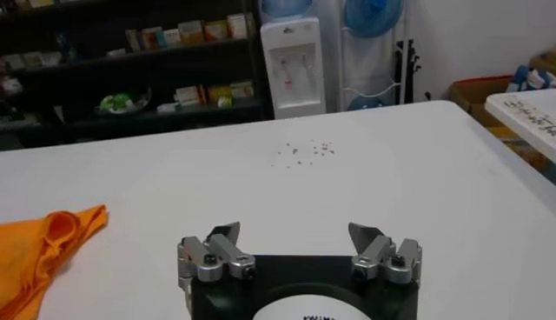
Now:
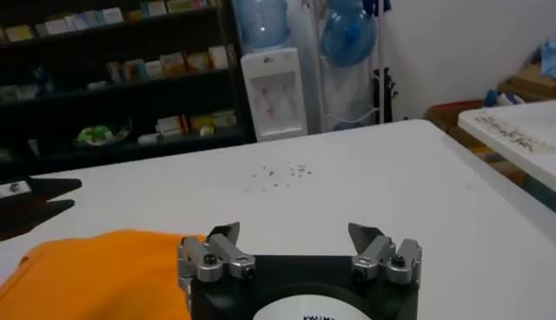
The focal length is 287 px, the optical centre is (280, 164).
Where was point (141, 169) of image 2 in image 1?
[168, 141]
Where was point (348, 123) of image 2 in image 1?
[367, 98]
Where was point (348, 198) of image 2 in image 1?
[367, 178]
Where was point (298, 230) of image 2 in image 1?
[319, 206]
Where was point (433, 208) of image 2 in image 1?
[450, 191]
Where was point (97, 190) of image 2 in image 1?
[129, 161]
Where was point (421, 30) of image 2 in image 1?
out of view
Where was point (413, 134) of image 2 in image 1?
[434, 116]
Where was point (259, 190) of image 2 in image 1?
[281, 166]
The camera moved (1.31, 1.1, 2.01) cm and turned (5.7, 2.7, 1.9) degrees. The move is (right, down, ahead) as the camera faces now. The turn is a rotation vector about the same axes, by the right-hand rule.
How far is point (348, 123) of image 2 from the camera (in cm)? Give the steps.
Same point in image 1: (367, 98)
Lens distortion: small
Without the rotation = (367, 98) rotated by (-5.7, -2.7, -1.9) degrees = (349, 126)
Parallax in y = 126 - 123 = 3 px, too small to triangulate
Depth by eye ≈ 175.8 cm
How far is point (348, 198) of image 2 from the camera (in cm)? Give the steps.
Same point in image 1: (367, 178)
Lens distortion: small
Without the rotation = (367, 178) rotated by (-5.7, -2.7, -1.9) degrees = (354, 204)
Parallax in x = 354 - 348 = 6 px, too small to triangulate
Depth by eye ≈ 37.3 cm
